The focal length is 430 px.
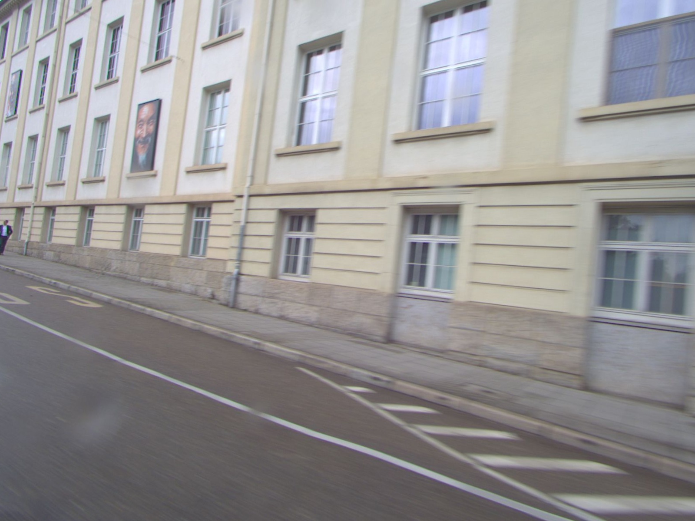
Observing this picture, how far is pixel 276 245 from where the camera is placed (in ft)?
41.1

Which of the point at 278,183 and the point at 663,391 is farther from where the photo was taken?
the point at 278,183

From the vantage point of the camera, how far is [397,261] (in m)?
10.1

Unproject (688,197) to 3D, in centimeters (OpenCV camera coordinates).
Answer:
(558, -99, 708)

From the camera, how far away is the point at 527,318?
8169 millimetres

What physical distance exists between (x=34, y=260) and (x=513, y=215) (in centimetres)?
2362

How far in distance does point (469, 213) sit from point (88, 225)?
66.0 feet

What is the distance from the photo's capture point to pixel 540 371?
26.1 feet

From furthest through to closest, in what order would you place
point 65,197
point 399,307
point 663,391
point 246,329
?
point 65,197 > point 399,307 > point 246,329 > point 663,391

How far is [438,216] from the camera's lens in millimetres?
10004

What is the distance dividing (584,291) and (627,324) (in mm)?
861

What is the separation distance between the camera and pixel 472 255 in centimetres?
901

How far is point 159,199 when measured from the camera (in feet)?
56.5

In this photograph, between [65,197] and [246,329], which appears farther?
[65,197]

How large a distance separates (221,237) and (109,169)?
9435 millimetres

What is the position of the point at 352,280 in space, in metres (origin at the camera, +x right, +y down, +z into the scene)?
(0.11, 0.49, 10.72)

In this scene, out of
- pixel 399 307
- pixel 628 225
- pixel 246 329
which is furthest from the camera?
pixel 399 307

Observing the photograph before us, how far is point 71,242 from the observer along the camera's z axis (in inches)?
852

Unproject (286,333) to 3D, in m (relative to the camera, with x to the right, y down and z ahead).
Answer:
(-1.36, 1.57, 9.49)

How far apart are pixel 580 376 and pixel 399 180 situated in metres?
5.44

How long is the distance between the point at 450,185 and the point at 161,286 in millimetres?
12057

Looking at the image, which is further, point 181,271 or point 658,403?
point 181,271

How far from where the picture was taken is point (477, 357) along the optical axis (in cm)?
863
